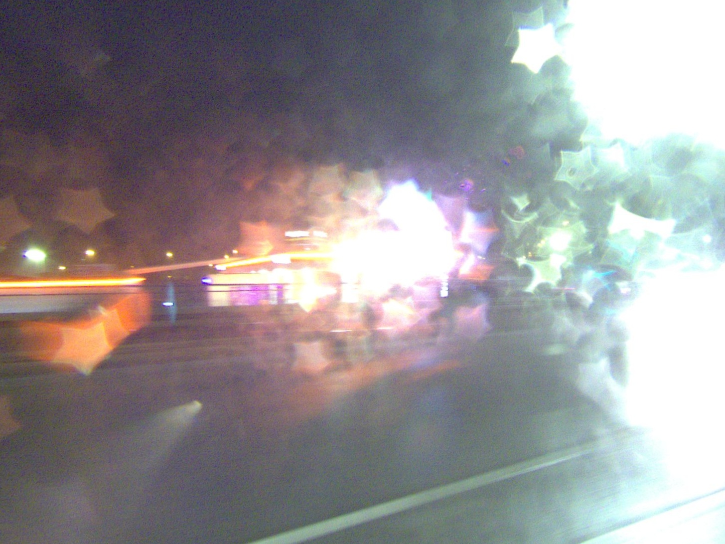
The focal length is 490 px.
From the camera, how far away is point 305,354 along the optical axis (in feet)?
28.2

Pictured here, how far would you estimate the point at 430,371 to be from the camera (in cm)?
750

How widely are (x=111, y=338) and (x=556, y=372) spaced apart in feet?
28.4

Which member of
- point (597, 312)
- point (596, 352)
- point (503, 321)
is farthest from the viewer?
point (597, 312)

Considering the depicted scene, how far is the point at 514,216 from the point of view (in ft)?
49.9

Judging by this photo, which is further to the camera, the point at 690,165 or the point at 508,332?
the point at 690,165

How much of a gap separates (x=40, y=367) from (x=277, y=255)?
17.7 meters

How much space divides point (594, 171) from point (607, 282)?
9.02m

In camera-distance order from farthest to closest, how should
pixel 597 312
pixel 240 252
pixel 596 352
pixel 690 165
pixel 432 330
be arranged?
pixel 240 252, pixel 690 165, pixel 597 312, pixel 432 330, pixel 596 352

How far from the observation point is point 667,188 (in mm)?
21228

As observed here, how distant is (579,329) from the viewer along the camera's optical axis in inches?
506

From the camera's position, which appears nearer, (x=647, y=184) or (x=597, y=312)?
(x=597, y=312)

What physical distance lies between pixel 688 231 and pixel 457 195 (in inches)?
495

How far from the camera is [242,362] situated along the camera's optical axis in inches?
309

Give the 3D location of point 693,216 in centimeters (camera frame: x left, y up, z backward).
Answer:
(-1436, 231, -2157)

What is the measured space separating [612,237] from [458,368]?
16.6 m

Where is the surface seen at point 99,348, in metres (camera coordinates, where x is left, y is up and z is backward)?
(4.54, -1.26, -8.38)

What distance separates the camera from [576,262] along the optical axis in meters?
55.4

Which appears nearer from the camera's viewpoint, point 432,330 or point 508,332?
point 432,330

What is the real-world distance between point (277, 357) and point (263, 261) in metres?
20.3

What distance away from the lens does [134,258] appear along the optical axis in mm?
34526

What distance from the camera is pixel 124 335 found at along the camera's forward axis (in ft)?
34.5

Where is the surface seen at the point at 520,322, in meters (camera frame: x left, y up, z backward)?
(-4.23, -1.29, -13.15)
